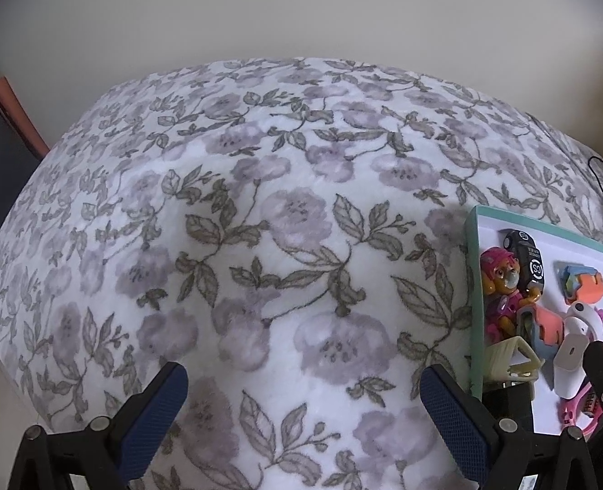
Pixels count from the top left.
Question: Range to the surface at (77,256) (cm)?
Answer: 27.2 cm or so.

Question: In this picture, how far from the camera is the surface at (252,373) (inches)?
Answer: About 7.6 in.

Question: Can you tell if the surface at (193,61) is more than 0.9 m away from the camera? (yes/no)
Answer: No.

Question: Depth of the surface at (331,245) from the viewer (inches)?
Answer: Estimated at 9.6 in.

